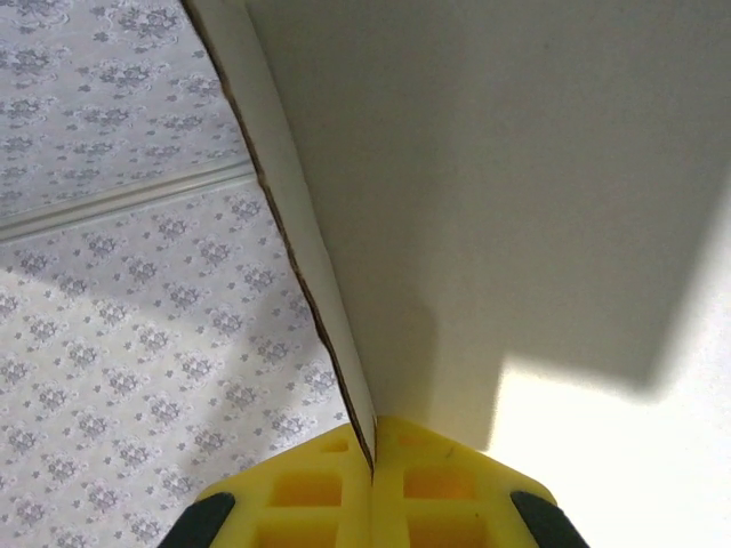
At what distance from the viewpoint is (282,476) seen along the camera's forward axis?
2.78 inches

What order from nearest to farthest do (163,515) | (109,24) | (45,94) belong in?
(109,24) < (45,94) < (163,515)

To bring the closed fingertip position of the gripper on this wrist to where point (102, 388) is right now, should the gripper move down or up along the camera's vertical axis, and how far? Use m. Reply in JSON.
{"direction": "down", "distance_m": 0.146}

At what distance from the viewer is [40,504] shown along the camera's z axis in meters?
0.68

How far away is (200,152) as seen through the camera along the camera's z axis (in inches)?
26.28

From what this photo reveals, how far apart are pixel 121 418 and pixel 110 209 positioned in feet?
1.11

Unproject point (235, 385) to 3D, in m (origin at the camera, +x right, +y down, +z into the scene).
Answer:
(-0.203, 0.171, 0.688)

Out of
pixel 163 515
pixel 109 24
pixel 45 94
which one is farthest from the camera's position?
pixel 163 515

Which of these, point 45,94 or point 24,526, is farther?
point 24,526

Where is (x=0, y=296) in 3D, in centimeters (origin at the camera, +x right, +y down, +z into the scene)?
(-61.0, 3.6, 73.5)

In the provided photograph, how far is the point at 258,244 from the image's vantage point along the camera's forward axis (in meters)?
0.71

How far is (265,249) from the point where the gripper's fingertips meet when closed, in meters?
0.64

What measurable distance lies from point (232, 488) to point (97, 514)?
31.63 inches

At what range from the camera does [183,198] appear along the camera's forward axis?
731 millimetres

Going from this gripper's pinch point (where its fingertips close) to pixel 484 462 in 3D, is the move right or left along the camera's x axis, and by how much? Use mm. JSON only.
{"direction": "right", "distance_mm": 18}

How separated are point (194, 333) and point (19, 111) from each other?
36.7cm

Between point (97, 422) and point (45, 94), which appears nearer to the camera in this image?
point (45, 94)

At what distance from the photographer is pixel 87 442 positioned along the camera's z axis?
69.2cm

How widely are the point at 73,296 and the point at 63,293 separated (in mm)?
19

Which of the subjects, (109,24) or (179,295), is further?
(179,295)

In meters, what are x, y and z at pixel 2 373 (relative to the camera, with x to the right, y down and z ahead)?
(-0.589, 0.161, 0.714)

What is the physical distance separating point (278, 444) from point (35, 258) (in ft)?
1.68

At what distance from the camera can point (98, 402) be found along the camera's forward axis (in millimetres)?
699

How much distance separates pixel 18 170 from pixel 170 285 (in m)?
0.25

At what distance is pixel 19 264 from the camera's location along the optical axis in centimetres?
74.2

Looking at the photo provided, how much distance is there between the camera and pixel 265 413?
67.9 centimetres

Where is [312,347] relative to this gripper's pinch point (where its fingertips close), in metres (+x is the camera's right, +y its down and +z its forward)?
(-0.085, 0.077, 0.591)
